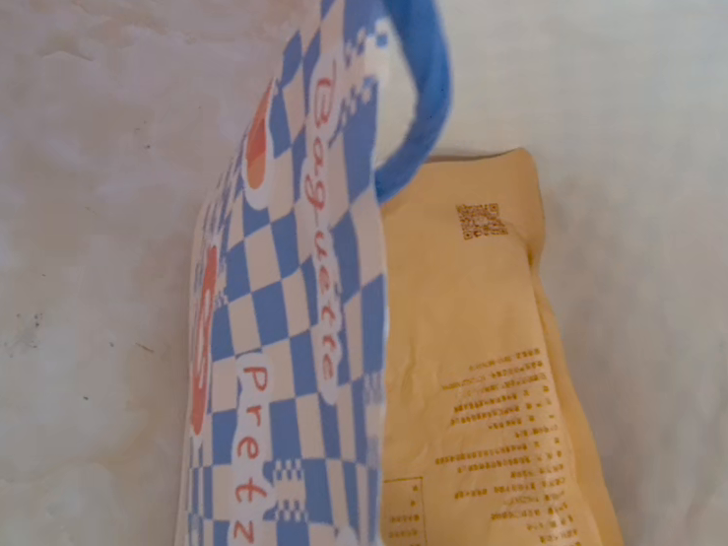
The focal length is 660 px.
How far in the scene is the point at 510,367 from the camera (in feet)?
0.905

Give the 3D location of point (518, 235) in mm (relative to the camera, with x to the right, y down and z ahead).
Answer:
(67, -15, 286)

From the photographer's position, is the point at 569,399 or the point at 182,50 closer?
the point at 569,399

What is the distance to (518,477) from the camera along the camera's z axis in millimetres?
271

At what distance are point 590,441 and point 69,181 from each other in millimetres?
279

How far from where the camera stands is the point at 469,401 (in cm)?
28.5

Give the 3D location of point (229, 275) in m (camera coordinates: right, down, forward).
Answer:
(-0.030, 0.001, 0.149)

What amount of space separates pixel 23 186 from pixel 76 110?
0.159 ft

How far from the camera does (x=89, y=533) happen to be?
0.310 m

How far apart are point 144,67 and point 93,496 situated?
0.217 metres

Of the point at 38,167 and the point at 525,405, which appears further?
the point at 38,167

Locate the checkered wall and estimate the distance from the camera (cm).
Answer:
(285,355), 12.3 cm

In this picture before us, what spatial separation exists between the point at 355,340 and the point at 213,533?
0.258 feet

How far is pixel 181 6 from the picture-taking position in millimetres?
396

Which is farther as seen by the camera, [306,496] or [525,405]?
[525,405]

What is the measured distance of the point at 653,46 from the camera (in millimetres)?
210

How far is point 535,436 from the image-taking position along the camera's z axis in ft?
0.880

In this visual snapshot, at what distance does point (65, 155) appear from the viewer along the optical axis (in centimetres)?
34.9
